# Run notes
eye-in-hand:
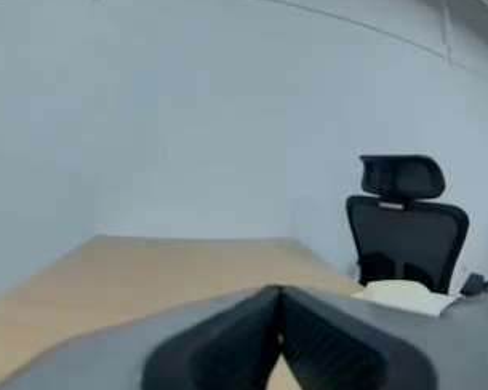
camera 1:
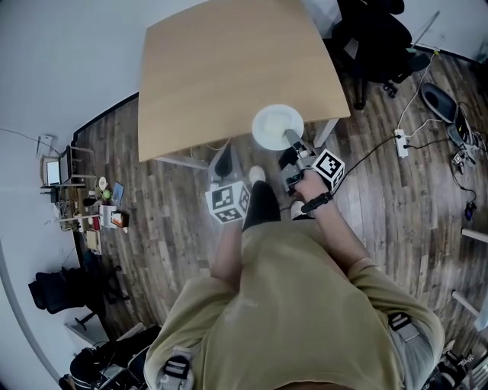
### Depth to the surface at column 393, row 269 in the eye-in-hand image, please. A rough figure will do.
0.9 metres

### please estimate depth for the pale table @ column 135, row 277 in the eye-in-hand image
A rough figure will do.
0.7 metres

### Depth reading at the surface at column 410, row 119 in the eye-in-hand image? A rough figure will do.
1.4 metres

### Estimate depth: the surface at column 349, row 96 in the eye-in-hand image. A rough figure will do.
1.3 metres

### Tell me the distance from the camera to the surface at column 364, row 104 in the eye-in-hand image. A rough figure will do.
1.3 metres

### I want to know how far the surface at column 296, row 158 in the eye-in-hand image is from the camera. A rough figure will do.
1.3 metres

